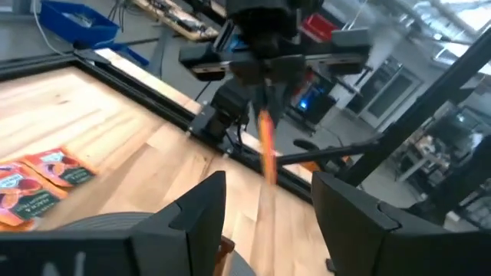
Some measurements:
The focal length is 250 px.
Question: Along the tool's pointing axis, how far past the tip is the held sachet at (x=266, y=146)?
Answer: 4.4in from the fingertips.

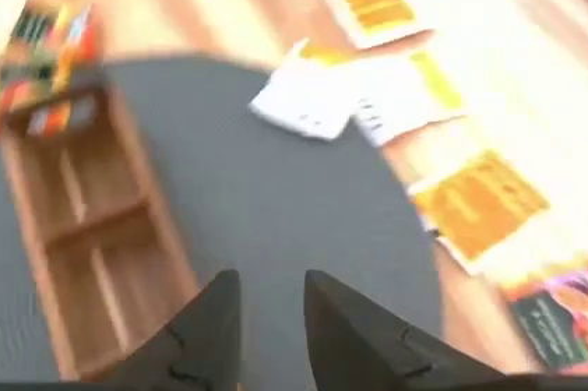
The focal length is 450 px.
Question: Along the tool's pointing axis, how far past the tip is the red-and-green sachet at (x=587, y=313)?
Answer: 5.1in from the fingertips.

